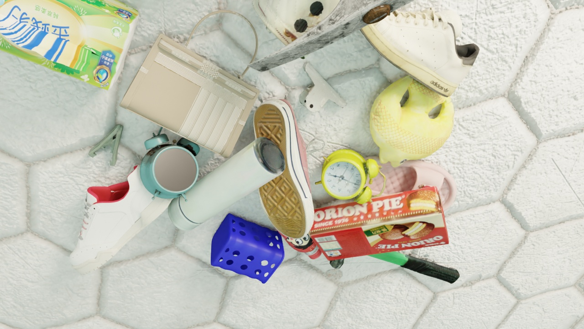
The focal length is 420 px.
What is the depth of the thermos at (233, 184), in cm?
68.8
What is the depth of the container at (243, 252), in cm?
79.8
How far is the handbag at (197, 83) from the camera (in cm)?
62.2
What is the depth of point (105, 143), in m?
0.663
